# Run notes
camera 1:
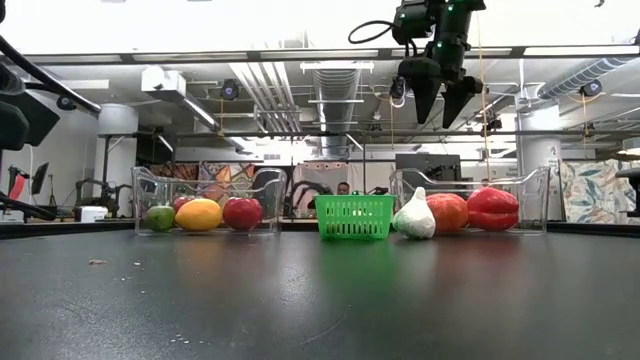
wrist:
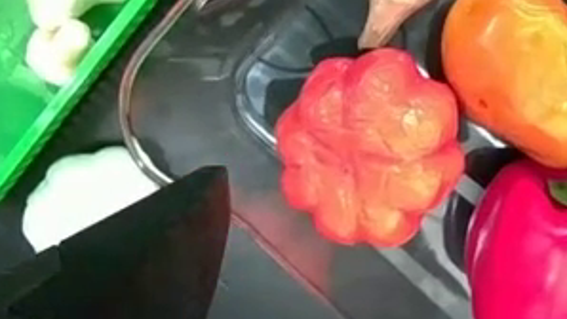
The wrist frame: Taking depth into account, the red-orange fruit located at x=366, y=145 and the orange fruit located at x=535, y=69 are 73 mm apart.
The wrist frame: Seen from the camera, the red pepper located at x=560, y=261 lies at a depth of 228 mm.
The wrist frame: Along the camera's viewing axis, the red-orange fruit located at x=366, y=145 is 239 mm out.
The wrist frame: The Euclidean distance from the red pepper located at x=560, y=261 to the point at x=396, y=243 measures 64 mm.
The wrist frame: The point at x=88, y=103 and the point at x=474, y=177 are 188 mm apart.
